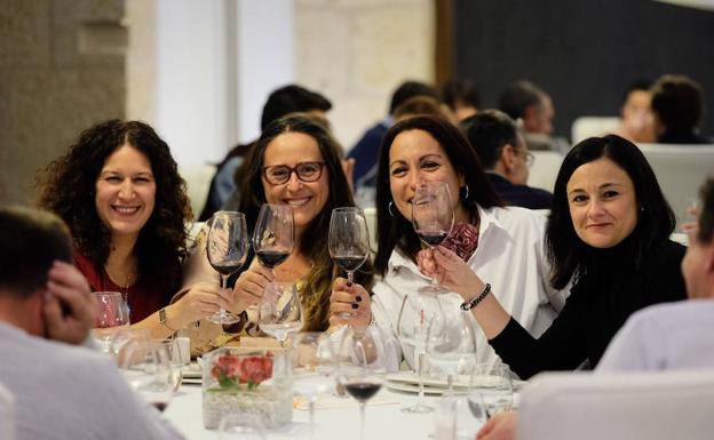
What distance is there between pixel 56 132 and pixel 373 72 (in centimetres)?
412

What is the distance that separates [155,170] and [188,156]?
4.42m

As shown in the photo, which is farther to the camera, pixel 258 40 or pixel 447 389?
pixel 258 40

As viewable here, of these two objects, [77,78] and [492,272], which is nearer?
[492,272]

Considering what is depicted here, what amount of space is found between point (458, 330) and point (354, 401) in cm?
35

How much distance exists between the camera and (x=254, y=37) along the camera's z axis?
9.23 m

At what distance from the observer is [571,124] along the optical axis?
11445mm

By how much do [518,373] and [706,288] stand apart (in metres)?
1.22

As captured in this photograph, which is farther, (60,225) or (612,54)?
(612,54)

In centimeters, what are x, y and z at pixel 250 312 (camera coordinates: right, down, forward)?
(-32, 27, 369)

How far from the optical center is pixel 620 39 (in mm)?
11312

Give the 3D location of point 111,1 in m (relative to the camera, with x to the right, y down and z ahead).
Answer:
(-1.21, -1.08, 6.18)

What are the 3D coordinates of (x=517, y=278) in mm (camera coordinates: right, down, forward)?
(481, 175, 3738)

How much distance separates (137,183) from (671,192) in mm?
3154

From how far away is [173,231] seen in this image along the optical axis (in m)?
3.89

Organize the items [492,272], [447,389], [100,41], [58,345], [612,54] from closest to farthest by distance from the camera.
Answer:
[58,345] < [447,389] < [492,272] < [100,41] < [612,54]

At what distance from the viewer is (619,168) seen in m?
3.27

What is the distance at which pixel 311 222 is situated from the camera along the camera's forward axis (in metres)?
3.98

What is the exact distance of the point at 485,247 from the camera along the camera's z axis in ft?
12.5

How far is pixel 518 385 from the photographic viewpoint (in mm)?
2975

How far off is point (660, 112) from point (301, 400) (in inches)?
226

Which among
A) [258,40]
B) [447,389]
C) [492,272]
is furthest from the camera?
[258,40]

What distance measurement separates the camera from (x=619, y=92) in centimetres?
1144
